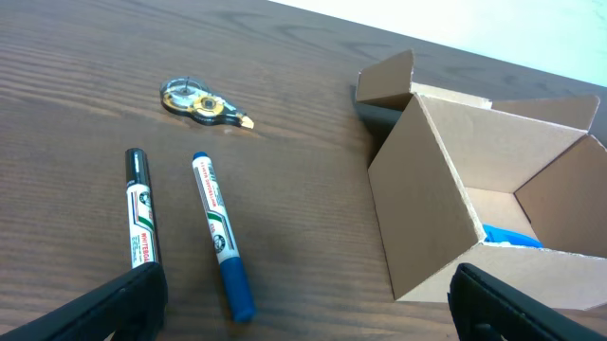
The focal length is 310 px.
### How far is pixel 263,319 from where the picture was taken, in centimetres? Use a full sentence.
Along the camera's viewing axis, pixel 263,319 is 20.2 centimetres out.

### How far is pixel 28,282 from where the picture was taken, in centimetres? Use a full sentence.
Along the camera's viewing axis, pixel 28,282 is 18.1 centimetres out.

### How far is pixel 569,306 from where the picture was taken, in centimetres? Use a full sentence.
Along the camera's viewing axis, pixel 569,306 is 26.7 centimetres out.

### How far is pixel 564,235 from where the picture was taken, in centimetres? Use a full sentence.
Along the camera's viewing axis, pixel 564,235 is 29.8 centimetres out.

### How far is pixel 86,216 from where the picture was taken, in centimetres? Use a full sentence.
Along the camera's viewing axis, pixel 86,216 is 21.5 centimetres out.

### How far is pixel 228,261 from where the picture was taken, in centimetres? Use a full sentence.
Along the camera's viewing axis, pixel 228,261 is 20.6 centimetres out.

